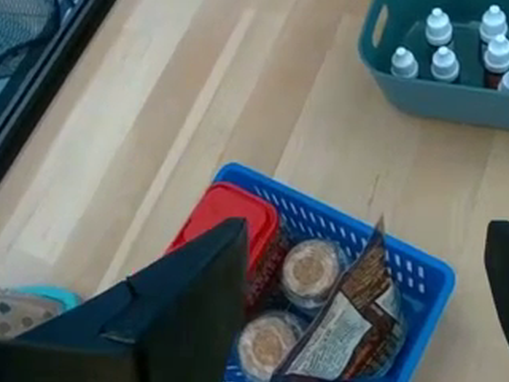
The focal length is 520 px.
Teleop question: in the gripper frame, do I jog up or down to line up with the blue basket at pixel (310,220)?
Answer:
Down.
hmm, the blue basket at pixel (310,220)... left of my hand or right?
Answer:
Left.
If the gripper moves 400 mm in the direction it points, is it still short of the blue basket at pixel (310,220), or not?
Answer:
Nope.
